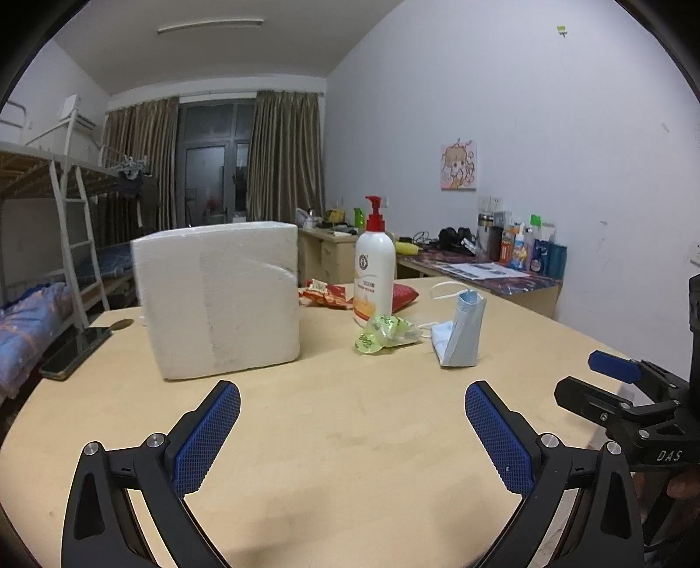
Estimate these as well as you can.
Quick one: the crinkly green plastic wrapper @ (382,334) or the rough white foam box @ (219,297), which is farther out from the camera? crinkly green plastic wrapper
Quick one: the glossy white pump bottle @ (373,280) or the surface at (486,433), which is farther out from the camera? glossy white pump bottle @ (373,280)
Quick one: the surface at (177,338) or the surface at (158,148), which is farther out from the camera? surface at (158,148)
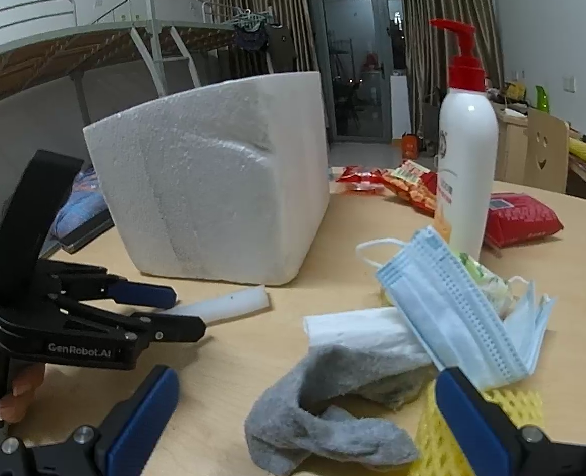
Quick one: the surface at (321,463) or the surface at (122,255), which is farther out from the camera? surface at (122,255)
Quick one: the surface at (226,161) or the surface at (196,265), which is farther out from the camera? surface at (196,265)
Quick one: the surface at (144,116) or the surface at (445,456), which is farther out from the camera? surface at (144,116)
